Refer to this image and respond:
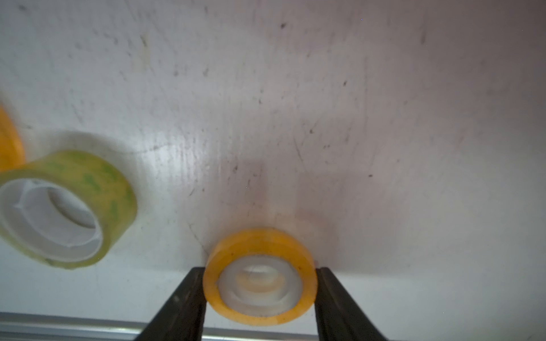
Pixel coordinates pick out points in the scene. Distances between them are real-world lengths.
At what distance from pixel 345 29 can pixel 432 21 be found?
3.0 centimetres

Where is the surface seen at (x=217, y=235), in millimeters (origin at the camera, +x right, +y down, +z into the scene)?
(-25, 32, 100)

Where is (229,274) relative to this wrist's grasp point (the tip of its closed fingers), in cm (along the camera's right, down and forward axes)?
(-1.7, -0.6, -0.8)

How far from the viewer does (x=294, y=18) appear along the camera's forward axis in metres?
0.06

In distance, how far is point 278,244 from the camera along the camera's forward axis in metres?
0.08

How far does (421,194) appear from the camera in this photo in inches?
3.65

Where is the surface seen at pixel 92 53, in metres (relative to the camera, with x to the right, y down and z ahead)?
(-0.060, -0.038, 0.066)

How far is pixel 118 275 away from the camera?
0.11 metres

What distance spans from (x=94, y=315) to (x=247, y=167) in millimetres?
139

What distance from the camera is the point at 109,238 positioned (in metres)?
0.08

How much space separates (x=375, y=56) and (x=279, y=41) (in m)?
0.04

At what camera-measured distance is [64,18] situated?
6.2cm

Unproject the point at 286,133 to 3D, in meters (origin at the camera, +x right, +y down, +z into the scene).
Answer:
(0.009, -0.014, 0.079)

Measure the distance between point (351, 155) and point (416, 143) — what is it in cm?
2.8

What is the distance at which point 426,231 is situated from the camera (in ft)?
0.33

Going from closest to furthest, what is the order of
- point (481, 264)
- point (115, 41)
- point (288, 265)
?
point (115, 41)
point (288, 265)
point (481, 264)

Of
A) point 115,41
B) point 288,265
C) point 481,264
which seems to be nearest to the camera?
point 115,41

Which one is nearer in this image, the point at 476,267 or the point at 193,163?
the point at 193,163

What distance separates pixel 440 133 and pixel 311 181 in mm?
57

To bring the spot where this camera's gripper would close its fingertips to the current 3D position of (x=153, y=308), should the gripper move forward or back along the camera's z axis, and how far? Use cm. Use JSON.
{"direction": "forward", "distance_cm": 2.5}

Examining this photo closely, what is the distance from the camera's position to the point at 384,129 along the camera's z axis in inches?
3.13

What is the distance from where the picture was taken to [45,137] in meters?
0.08

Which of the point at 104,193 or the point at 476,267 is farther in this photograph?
the point at 476,267

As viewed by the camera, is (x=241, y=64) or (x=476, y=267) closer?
(x=241, y=64)

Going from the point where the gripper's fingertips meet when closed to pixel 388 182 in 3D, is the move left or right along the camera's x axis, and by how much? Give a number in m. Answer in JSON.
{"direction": "right", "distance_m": 0.057}

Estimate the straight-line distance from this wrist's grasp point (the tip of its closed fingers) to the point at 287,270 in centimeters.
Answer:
1.4

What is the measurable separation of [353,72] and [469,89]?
4.7 cm
